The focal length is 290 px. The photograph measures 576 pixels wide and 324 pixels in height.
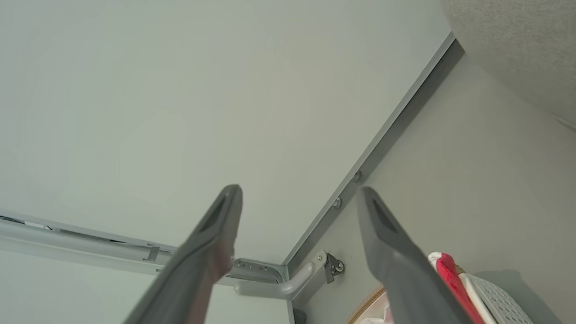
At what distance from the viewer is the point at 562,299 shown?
35.7cm

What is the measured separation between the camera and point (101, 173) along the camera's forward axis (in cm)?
66.4

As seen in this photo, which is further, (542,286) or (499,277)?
(499,277)

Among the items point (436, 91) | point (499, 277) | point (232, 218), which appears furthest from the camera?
point (436, 91)

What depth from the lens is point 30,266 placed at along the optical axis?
59.4 cm

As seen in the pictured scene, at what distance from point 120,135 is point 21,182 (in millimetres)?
276

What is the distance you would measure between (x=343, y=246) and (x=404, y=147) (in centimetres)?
32.5

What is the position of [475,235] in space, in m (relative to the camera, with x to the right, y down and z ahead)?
(0.329, 0.130, 0.493)

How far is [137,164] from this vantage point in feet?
2.192

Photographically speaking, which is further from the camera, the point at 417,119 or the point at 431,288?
the point at 417,119

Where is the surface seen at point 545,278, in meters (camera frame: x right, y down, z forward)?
(0.361, 0.162, 0.382)

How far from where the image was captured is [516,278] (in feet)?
1.361

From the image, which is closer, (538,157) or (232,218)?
(232,218)

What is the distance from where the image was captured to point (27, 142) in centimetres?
59.3

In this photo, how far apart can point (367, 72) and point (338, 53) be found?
8.1 cm

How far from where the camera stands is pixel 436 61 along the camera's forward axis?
62.4 cm

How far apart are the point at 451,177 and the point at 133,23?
2.199ft

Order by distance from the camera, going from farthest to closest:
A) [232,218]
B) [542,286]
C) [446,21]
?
[446,21] → [542,286] → [232,218]

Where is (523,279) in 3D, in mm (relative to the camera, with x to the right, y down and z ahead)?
(349, 174, 406)

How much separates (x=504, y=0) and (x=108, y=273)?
837 mm

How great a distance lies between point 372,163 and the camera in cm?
82.1

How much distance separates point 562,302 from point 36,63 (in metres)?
0.919

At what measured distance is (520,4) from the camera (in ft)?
0.686
